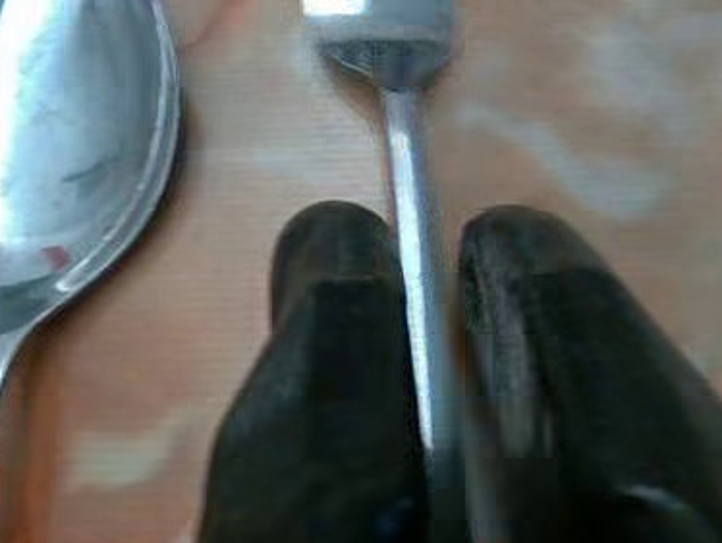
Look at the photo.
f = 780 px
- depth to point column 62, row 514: 8.9 cm.
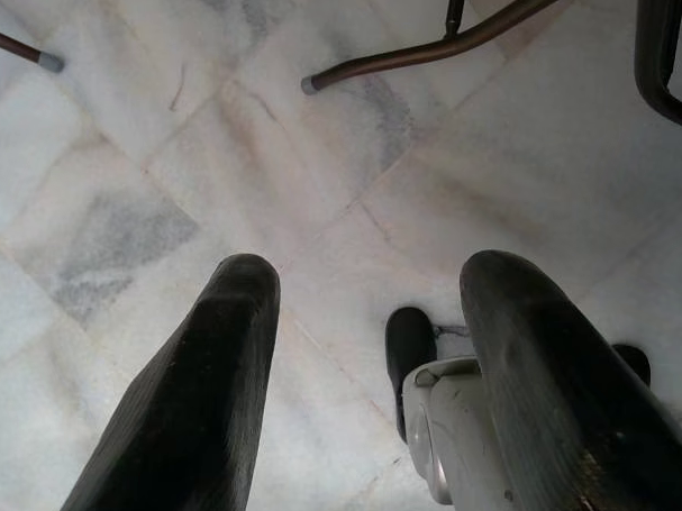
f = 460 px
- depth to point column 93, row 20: 69.8 cm.
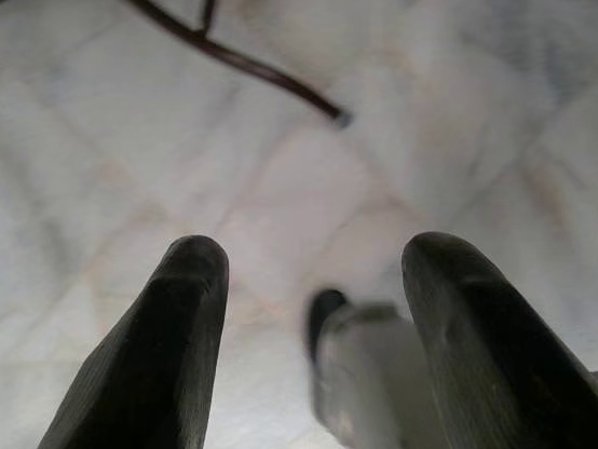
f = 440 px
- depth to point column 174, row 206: 66.7 cm.
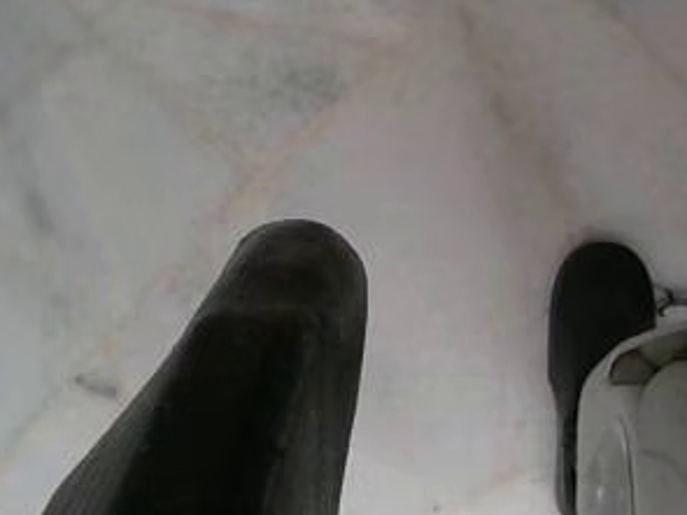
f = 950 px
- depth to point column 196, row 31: 65.6 cm.
